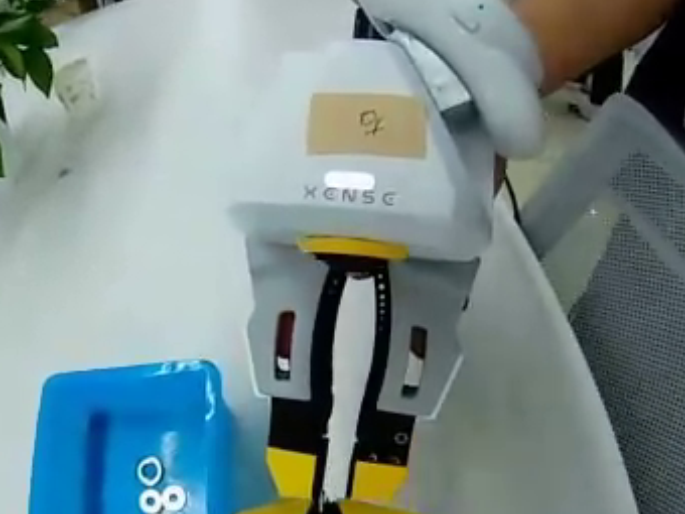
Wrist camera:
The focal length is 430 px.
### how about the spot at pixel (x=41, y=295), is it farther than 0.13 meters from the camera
yep

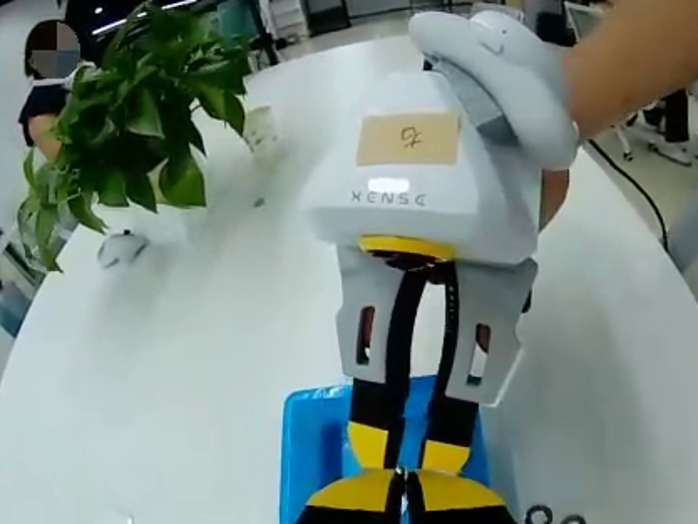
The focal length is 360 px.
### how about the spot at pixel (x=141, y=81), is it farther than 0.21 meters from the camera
yep

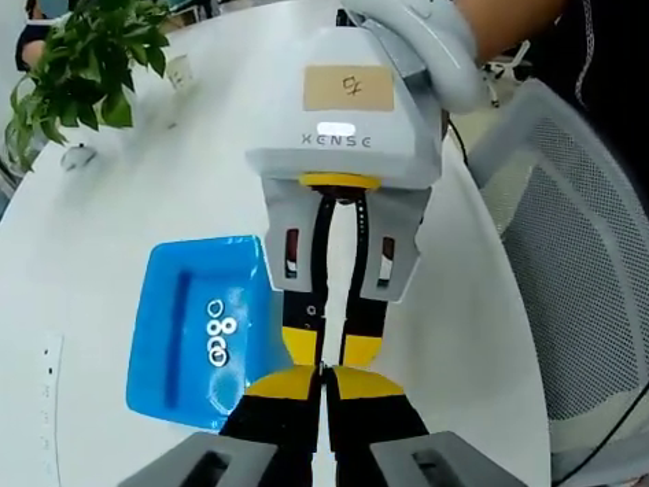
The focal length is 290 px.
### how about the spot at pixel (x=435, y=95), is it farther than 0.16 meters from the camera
nope

